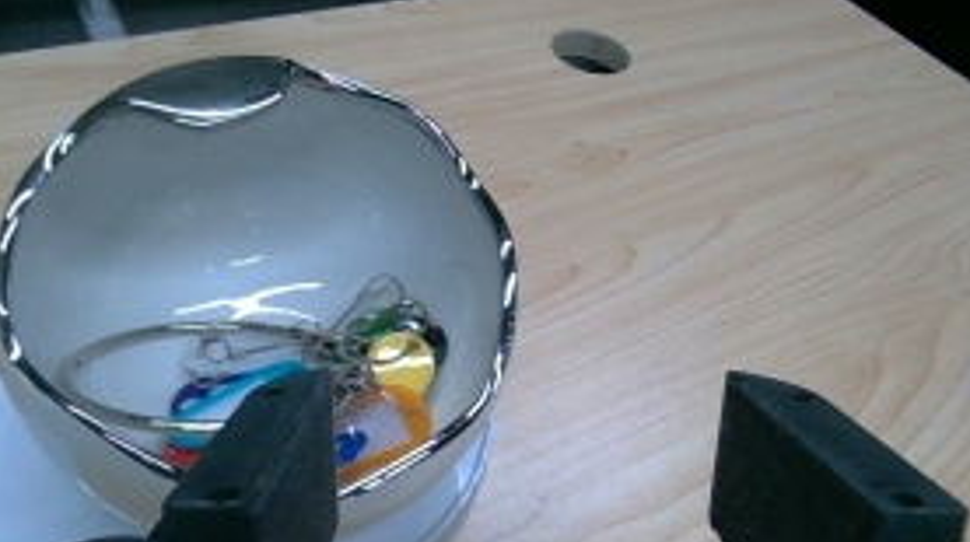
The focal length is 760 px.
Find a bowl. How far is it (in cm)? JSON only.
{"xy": [257, 236], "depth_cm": 24.2}
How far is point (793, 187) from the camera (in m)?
0.41
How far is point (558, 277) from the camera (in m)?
0.34
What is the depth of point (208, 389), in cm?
24.3
